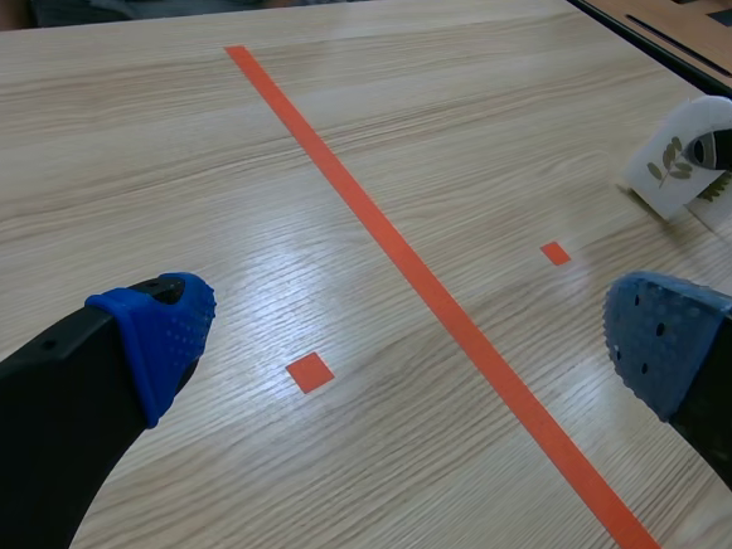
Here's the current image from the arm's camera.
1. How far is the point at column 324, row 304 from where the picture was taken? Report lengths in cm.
30.6 cm
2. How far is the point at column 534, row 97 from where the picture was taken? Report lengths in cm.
51.9 cm
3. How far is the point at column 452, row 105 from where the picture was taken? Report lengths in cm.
47.7 cm
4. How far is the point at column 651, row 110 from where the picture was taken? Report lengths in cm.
55.5 cm
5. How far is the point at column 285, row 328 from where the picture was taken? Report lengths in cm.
29.0 cm
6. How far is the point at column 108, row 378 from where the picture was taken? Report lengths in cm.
8.1 cm
